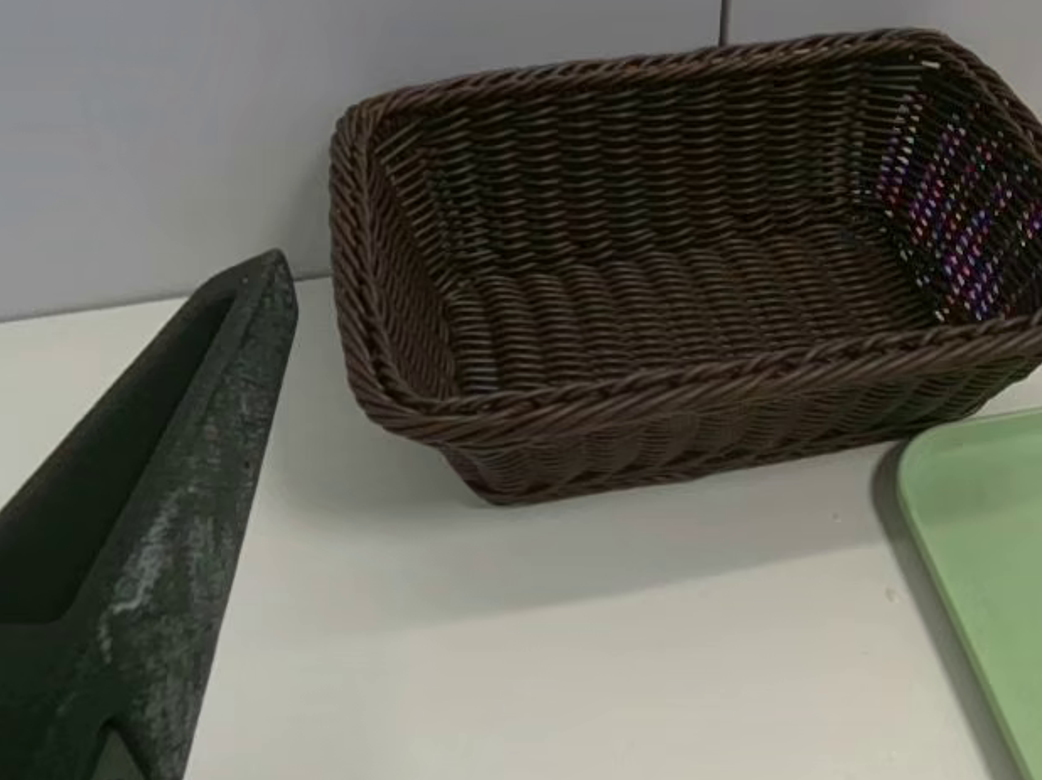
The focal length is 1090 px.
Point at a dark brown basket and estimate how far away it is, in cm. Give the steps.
Location: (714, 258)
Edge pixels: (700, 51), (755, 462)
Size in the image = sqrt((755 - 700)^2 + (462 - 51)^2) = 415 px
True size: about 18.9 cm
Depth = focal length * true size / size in the image = 1090 * 18.9 / 415 = 49.6 cm
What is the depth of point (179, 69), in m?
0.465
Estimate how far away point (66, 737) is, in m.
0.068
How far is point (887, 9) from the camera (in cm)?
51.3
